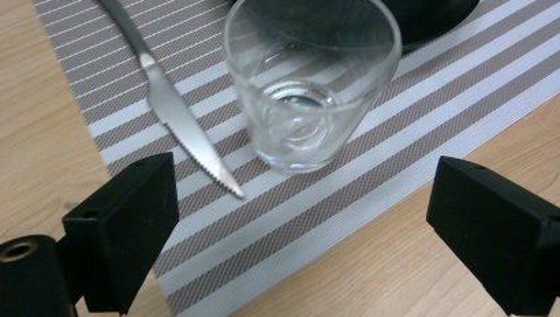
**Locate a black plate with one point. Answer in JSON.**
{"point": [429, 14]}

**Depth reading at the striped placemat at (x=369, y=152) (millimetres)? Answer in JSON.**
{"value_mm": 195}

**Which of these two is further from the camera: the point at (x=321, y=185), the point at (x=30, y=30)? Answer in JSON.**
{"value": "point at (x=30, y=30)"}

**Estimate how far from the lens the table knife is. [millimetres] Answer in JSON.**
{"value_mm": 201}

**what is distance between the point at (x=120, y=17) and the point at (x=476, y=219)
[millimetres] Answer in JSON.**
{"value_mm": 261}

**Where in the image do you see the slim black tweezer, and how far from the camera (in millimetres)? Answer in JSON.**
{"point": null, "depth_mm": null}

